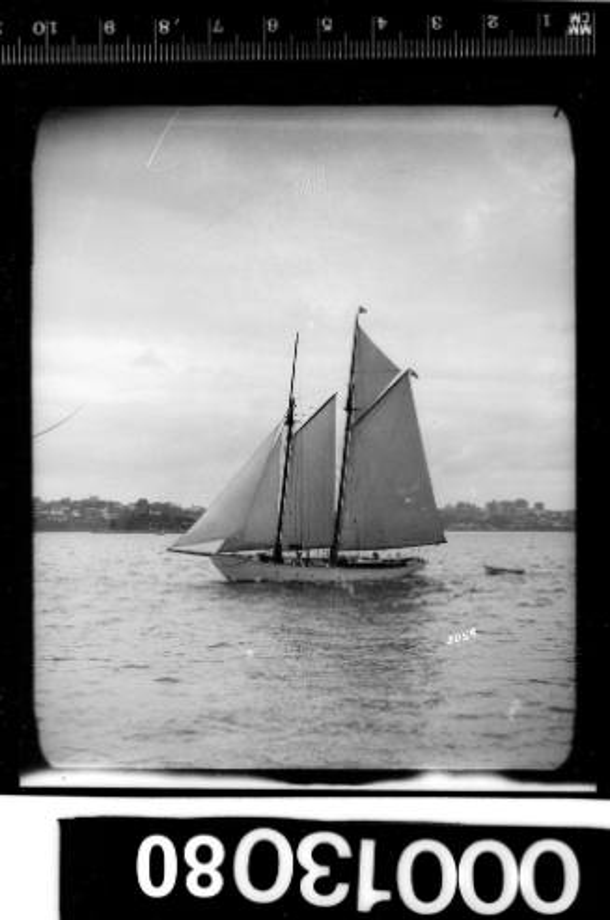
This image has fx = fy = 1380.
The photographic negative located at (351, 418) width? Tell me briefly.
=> Roughly 3.8 inches.
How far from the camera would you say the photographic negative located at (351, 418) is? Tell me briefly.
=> Maybe 10.1 inches.
